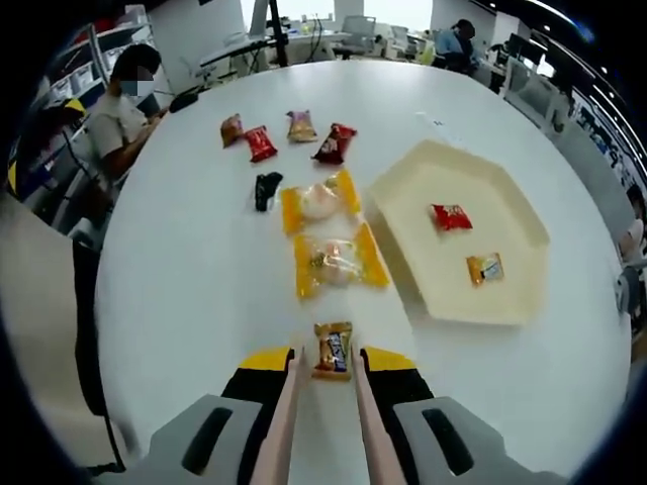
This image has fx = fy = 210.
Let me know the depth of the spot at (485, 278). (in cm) Maybe 15.2 cm.
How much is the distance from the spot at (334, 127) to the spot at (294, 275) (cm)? Approximately 20.1 cm.
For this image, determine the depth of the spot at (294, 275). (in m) Approximately 0.171 m.
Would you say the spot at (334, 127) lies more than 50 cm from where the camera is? No
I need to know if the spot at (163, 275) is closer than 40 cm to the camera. Yes
